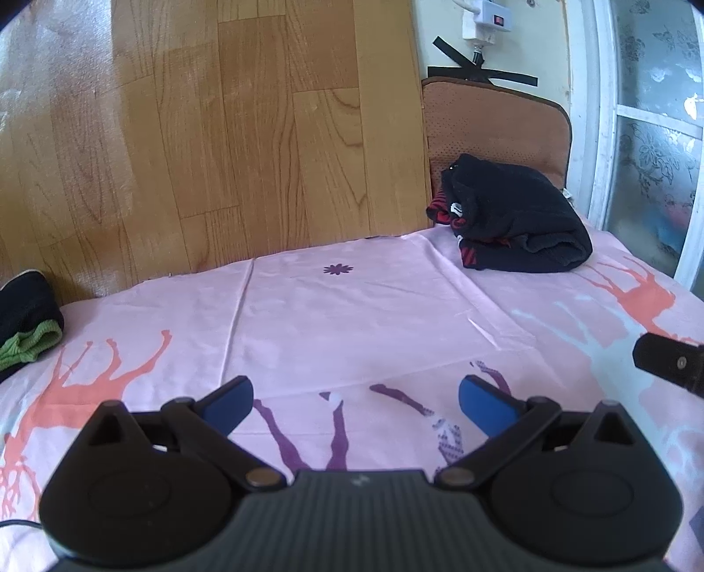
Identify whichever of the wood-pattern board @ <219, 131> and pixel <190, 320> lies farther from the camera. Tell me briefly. The farther one is the wood-pattern board @ <219, 131>.
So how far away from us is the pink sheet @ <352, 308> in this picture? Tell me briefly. 31.1 centimeters from the camera.
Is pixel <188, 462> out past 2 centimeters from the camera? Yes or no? Yes
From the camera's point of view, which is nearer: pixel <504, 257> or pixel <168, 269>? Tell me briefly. Pixel <504, 257> is closer.
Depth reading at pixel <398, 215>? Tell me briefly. 47.7 centimeters, roughly.
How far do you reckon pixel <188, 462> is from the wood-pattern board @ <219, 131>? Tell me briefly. I get 41.8 centimeters.
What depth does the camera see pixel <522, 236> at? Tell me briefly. Looks like 33.7 centimeters.
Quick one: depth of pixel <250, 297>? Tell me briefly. Maybe 34.2 centimeters.
